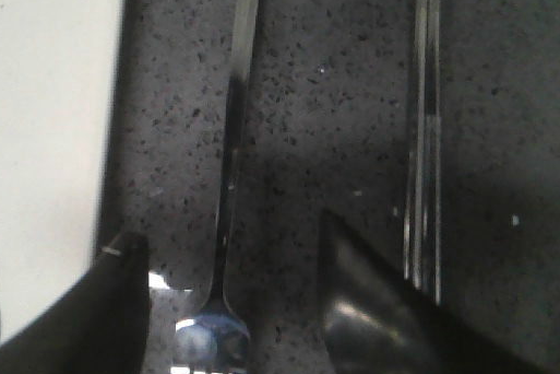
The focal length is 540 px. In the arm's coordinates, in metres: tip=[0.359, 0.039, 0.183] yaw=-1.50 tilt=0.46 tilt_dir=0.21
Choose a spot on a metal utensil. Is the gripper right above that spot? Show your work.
Metal utensil: pixel (211, 348)
Going straight down, the gripper lands at: (252, 235)
Gap right in the image ≈ -0.014 m
Gap up in the image ≈ -0.035 m
Image right, in the arm's axes = (cos(yaw), sin(yaw)) = (cos(-1.50), sin(-1.50)) = (0.071, -0.997)
Image up, in the arm's axes = (-sin(yaw), cos(yaw)) = (0.997, 0.071)
Move = gap right · image right + gap up · image up = -0.014 · (0.071, -0.997) + (-0.035) · (0.997, 0.071) = (-0.036, 0.011) m
New position = tip + move = (0.359, 0.039) + (-0.036, 0.011) = (0.323, 0.050) m
Length of the move = √((-0.036)² + 0.011²) = 0.038 m
Lined up (within 0.02 m)? 0.038 ≥ 0.02, so no
